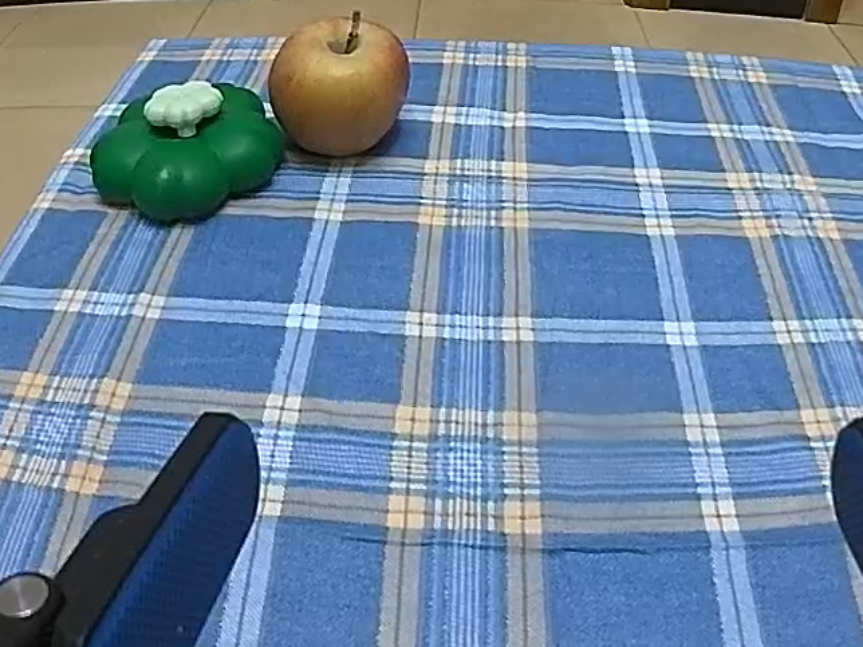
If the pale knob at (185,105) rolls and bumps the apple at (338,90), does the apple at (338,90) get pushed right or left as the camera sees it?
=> Right.
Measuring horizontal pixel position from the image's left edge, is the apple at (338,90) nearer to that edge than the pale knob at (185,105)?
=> No.
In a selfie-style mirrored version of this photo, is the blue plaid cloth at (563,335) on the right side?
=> No.
